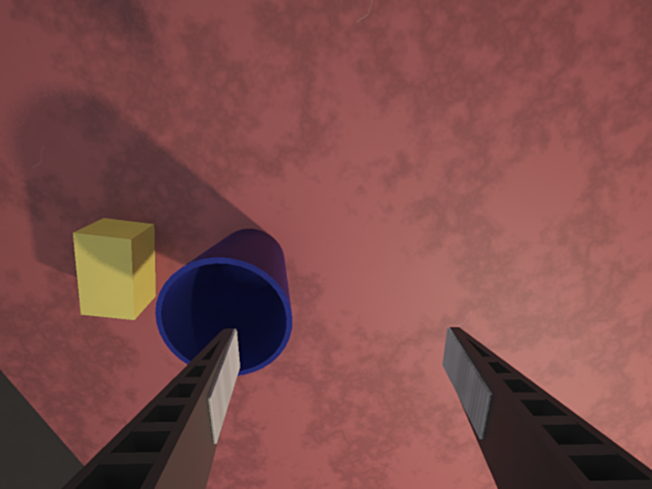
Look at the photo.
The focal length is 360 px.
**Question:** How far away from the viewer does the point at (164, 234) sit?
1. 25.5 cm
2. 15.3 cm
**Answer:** 1. 25.5 cm

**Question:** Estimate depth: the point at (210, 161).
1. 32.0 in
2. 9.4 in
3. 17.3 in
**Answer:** 2. 9.4 in

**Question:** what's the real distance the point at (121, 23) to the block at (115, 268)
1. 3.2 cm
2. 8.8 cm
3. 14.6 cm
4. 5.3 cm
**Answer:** 3. 14.6 cm

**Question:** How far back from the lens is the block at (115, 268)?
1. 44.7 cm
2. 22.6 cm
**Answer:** 2. 22.6 cm

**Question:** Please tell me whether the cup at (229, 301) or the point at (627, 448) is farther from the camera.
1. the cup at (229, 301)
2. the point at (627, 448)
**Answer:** 2. the point at (627, 448)

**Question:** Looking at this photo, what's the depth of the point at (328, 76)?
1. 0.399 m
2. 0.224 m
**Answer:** 2. 0.224 m

